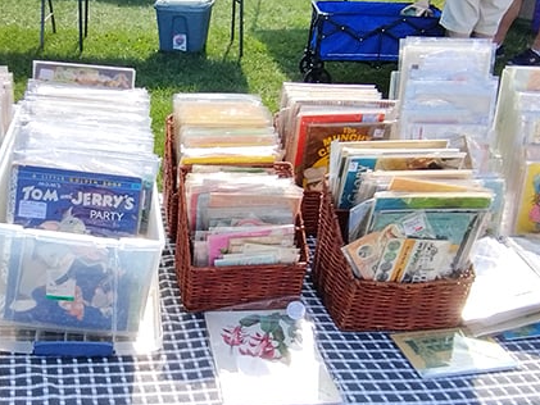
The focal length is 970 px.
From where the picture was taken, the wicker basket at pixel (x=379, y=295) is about 1.154 m away.
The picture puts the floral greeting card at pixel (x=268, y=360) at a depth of 1.129 m.
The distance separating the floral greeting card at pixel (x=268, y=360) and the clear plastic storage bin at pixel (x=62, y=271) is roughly 0.261 m.
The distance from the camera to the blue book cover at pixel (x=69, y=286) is 1.096 m.
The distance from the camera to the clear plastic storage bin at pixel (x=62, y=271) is 1.092 m.
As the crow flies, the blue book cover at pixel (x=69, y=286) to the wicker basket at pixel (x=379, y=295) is 0.367 m.
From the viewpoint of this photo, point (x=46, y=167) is 1.125 m away.
